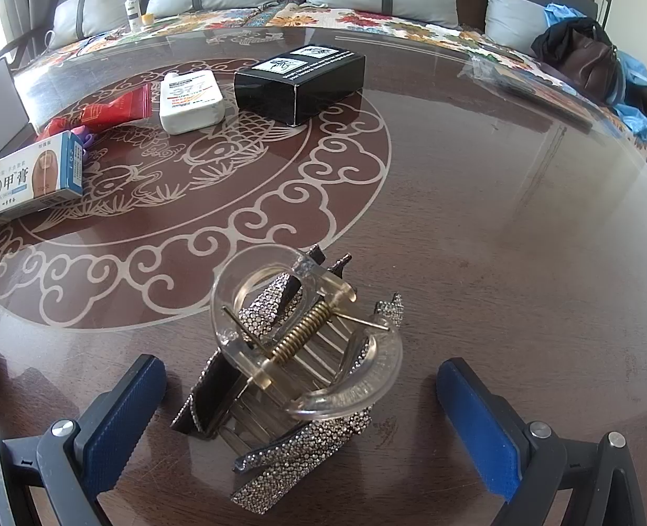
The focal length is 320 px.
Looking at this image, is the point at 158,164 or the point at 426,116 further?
the point at 426,116

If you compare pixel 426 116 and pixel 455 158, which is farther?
pixel 426 116

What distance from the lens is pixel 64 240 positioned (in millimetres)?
142

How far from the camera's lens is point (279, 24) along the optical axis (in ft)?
2.264

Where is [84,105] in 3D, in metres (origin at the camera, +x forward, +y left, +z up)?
(0.253, 0.260, 0.178)

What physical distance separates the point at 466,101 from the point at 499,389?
0.274m

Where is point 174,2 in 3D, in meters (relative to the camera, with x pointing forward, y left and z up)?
(0.834, 0.542, 1.007)

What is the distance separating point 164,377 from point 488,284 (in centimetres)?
14.8

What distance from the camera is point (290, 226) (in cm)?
15.5

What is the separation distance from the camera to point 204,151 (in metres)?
0.191

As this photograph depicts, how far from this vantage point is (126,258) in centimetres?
13.8

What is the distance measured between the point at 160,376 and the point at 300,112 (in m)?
0.184

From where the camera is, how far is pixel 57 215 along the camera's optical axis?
153mm

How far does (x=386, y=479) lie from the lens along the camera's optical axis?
0.092m

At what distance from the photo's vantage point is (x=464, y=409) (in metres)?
0.089

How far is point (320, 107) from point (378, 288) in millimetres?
153
